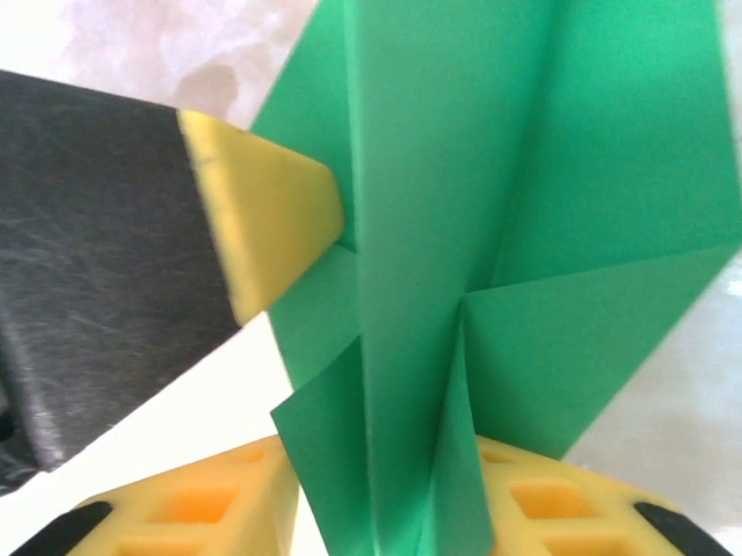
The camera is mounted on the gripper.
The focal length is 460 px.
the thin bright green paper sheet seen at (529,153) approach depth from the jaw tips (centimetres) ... 3.0
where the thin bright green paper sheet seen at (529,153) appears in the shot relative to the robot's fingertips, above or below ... above
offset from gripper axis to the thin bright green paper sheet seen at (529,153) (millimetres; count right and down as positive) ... (+33, -55)
